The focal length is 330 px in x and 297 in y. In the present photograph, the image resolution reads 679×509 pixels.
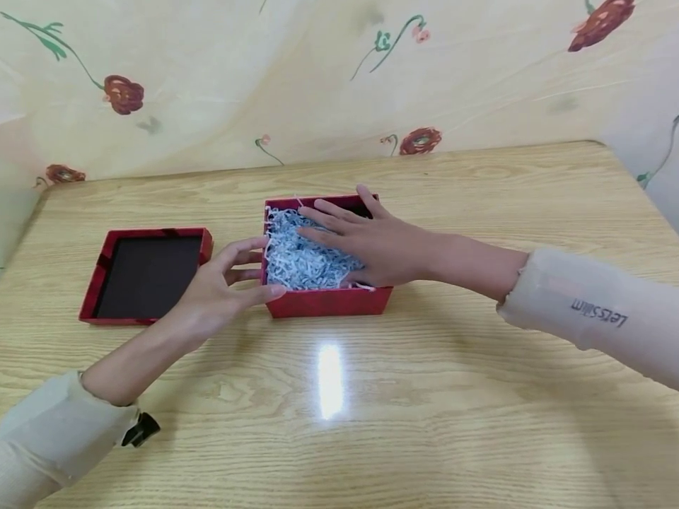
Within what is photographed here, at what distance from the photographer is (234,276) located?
1.300ft

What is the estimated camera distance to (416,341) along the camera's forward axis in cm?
43.0

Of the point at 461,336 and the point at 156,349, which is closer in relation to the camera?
the point at 156,349

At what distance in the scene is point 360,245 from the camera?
0.352 metres

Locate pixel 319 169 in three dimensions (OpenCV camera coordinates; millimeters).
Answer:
(-36, -166, 593)

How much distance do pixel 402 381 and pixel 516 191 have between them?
377mm

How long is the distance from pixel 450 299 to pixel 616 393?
199mm

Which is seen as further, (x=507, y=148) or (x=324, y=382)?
(x=507, y=148)

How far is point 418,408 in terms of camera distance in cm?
38.9

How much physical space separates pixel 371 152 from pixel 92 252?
50.5cm

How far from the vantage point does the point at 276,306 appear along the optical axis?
1.316ft

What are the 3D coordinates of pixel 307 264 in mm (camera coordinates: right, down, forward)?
(-39, 13, 403)

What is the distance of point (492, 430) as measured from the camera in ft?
1.251

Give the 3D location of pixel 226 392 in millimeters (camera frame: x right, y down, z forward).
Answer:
(-136, 186, 394)

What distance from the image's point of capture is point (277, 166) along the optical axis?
602mm

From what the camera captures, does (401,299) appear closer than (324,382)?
No

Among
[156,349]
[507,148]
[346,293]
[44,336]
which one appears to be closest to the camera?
[156,349]

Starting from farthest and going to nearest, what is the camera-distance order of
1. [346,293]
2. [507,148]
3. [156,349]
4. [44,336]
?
[507,148]
[44,336]
[346,293]
[156,349]

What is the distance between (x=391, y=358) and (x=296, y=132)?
1.325 feet

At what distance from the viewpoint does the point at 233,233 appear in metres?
0.517

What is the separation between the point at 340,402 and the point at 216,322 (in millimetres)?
189

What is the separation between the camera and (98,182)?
592mm

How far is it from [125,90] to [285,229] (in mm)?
314
